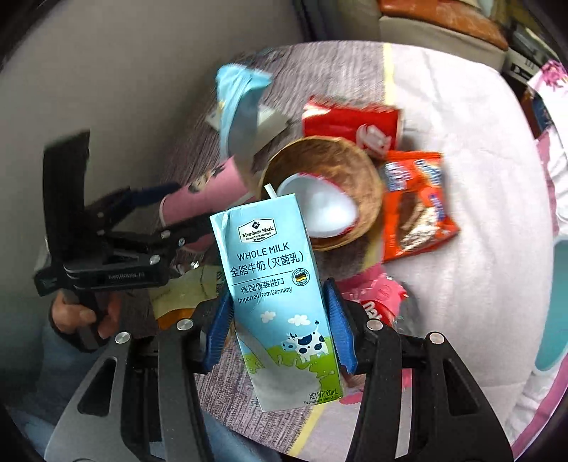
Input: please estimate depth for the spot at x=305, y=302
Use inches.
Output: Close to 4.0in.
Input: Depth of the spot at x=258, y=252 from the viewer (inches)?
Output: Somewhere near 4.2in.
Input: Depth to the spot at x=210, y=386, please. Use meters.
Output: Its depth is about 0.185m.
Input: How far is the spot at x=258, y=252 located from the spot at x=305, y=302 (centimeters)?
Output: The distance is about 3.4cm.
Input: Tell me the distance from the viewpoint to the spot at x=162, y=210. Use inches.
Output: The depth is 6.8in.
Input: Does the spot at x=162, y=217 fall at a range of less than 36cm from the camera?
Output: yes
